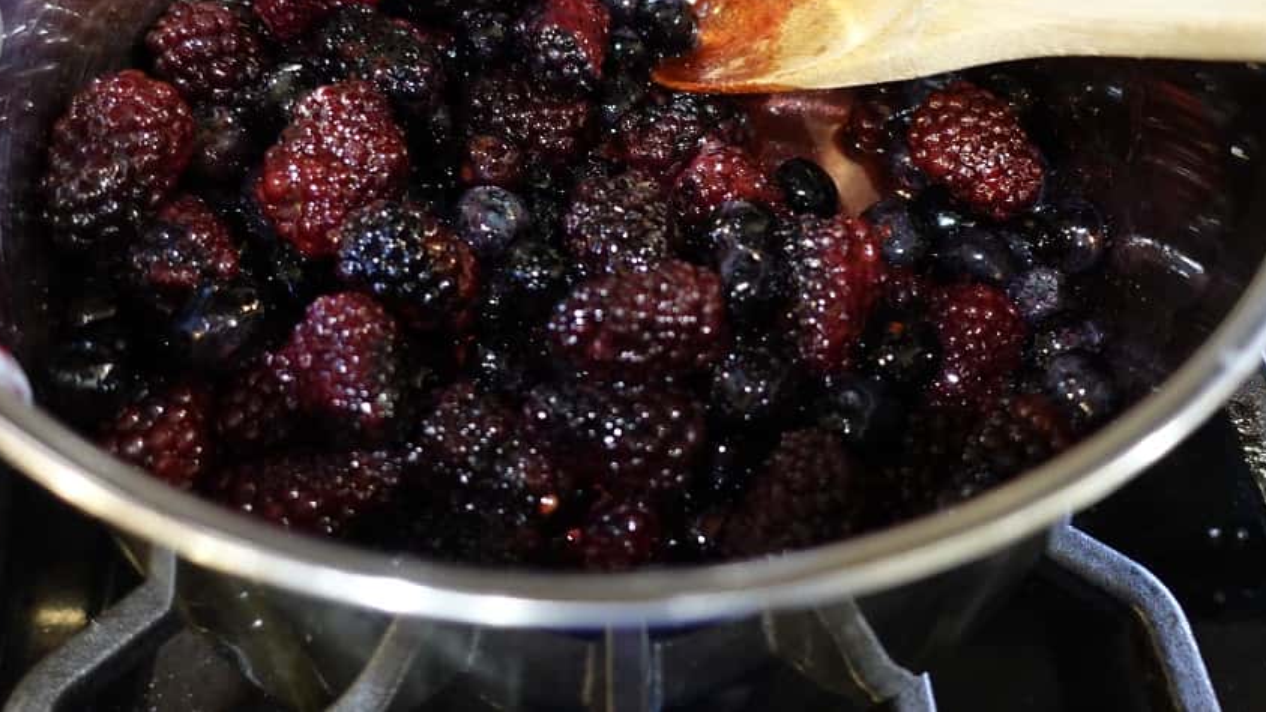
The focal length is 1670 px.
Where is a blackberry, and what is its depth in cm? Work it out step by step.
Location: (114, 158)
Opposite edges: (60, 245), (159, 81)
Size in the image = √((159 − 60)² + (245 − 81)²) = 192 px
Physical size ≈ 2.6 cm
Depth = focal length × physical size ÷ size in the image = 1670 × 2.6 ÷ 192 = 22.6 cm
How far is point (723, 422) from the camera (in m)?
0.21
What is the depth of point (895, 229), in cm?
23.8
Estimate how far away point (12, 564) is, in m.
0.21
